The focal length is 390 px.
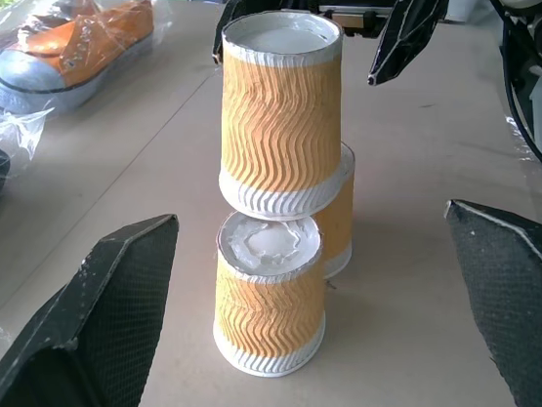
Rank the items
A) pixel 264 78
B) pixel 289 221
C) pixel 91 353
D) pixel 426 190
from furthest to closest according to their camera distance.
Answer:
pixel 426 190
pixel 289 221
pixel 264 78
pixel 91 353

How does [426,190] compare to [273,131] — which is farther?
[426,190]

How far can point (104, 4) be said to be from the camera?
19.88 inches

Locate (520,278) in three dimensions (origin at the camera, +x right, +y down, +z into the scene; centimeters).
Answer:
(4.6, 1.4, 7.0)

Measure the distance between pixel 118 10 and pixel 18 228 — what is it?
0.33 metres

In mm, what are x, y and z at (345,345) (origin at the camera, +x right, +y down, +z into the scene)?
(45, 87, 235)

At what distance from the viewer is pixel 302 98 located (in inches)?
6.29

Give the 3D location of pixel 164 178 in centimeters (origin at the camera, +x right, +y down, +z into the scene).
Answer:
(-9.6, -2.3, 35.0)

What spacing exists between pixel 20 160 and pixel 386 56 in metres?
0.32

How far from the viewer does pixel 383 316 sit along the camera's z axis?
249 millimetres

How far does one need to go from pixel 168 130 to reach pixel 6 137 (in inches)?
5.68

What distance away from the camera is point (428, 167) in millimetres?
362

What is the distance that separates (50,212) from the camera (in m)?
0.32

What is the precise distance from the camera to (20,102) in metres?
0.38

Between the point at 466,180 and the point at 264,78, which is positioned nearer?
the point at 264,78

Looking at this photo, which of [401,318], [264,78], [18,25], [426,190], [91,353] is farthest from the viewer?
[18,25]

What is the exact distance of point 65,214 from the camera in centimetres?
31.7

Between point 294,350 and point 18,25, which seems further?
point 18,25

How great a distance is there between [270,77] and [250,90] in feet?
0.03

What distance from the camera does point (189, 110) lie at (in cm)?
43.5

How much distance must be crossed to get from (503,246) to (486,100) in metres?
0.44

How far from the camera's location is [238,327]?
20.8 cm

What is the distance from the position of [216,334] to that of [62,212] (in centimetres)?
17.9
